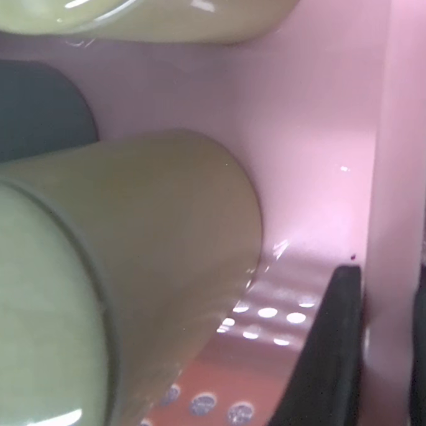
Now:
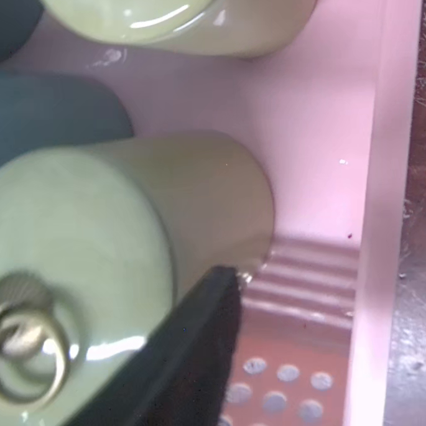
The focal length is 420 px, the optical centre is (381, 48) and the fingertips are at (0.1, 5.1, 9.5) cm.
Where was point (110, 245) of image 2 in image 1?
[17, 313]
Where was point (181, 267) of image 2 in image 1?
[122, 337]
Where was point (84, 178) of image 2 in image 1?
out of view
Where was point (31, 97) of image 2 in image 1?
out of view
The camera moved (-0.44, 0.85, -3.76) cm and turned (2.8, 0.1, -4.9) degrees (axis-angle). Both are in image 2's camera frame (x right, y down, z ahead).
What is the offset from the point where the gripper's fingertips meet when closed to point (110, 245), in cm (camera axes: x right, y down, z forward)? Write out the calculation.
Match in image 1: (17, 313)
Lens distortion: small
Corrected for the turn = (17, 313) rotated by (-2.8, -0.1, 4.9) degrees = (-19, 309)
Shift in x = -19 - 110 = -129 px
Pixels from centre = -19 - 381 = -400 px
Depth = (focal length · move right - pixels from centre · move ahead) / shift = (420 · (-0.44) - (-400) · (-3.76)) / (-129) = (-184.8 - 1504) / (-129) = -1688.8 / (-129) = 13.1 cm
Right of the camera ≈ -8.5 cm
Down from the camera ≈ 5.7 cm
Offset = (right, down, depth) - fingertips = (-8.5, 5.7, 13.1) - (0.1, 5.1, 9.5) = (-8.6, 0.6, 3.6) cm
Between the fingers? no
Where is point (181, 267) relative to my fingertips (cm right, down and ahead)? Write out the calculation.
Match in image 1: (122, 337)
Lens distortion: small
Corrected for the turn = (122, 337) rotated by (-2.8, -0.1, 4.9) degrees = (86, 344)
Shift in x = 86 - 181 = -95 px
Pixels from centre = 86 - 381 = -295 px
Depth = (focal length · move right - pixels from centre · move ahead) / shift = (420 · (-0.44) - (-295) · (-3.76)) / (-95) = (-184.8 - 1109.2) / (-95) = -1294 / (-95) = 13.6 cm
Right of the camera ≈ -6.5 cm
Down from the camera ≈ 6.7 cm
Offset = (right, down, depth) - fingertips = (-6.5, 6.7, 13.6) - (0.1, 5.1, 9.5) = (-6.6, 1.6, 4.1) cm
Between the fingers? no
